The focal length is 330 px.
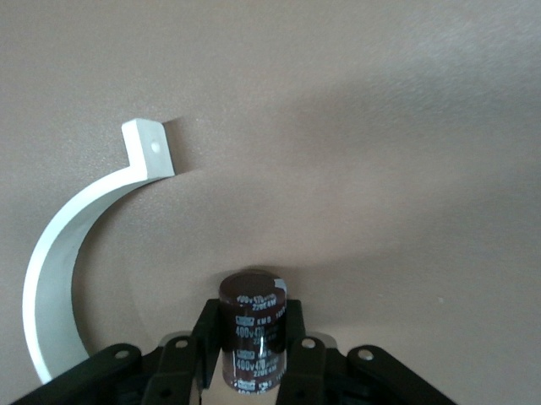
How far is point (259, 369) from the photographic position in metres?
0.138

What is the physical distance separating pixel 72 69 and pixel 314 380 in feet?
0.545

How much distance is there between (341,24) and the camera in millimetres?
137

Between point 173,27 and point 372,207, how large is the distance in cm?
12.1

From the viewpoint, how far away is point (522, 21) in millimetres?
131

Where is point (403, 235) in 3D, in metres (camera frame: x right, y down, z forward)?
(0.061, 0.014, 0.154)

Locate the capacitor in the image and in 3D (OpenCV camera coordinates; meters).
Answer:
(254, 326), at (-0.007, 0.048, 0.132)

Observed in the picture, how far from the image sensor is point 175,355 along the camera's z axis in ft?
0.361

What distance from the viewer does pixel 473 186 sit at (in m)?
0.146

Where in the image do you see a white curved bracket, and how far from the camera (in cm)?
(59,252), 15.4 cm

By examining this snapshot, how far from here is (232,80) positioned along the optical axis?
5.76 inches

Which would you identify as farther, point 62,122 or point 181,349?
point 62,122

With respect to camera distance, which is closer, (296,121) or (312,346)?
(312,346)

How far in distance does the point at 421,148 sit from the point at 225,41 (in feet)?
0.324

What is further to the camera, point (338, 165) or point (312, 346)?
point (338, 165)

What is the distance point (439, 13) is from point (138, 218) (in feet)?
0.537

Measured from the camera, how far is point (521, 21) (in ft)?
0.430

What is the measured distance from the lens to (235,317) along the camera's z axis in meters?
0.133

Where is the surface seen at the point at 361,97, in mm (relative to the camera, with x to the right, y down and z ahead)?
(38, -48, 143)
